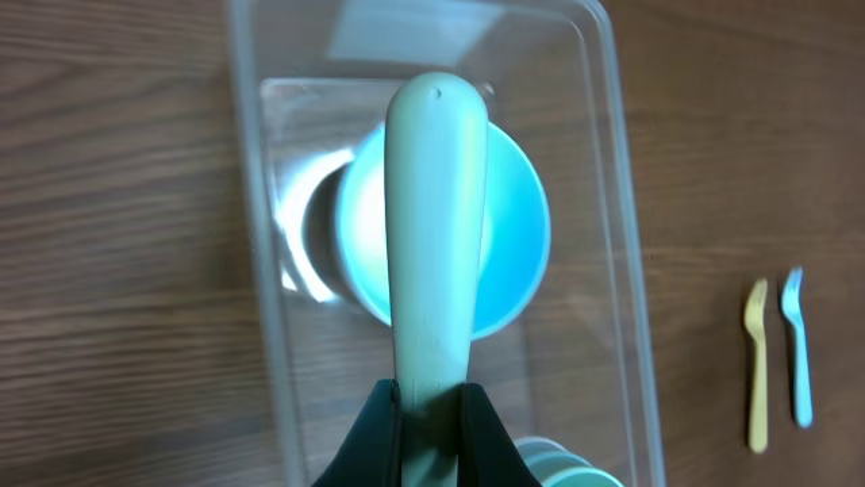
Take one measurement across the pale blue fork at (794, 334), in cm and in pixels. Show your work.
Actual size ≈ 15.4 cm
Opposite edges: (790, 273), (802, 426)
Apparent size = √((802 - 790)² + (426 - 273)²) = 153 px
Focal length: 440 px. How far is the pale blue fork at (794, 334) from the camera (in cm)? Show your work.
Depth = focal length × actual size / apparent size = 440 × 15.4 / 153 = 44.3 cm
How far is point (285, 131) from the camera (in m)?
0.257
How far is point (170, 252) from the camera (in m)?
0.232
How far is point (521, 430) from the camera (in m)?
0.314
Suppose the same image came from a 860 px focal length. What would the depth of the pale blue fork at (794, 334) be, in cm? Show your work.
Depth = focal length × actual size / apparent size = 860 × 15.4 / 153 = 86.6 cm
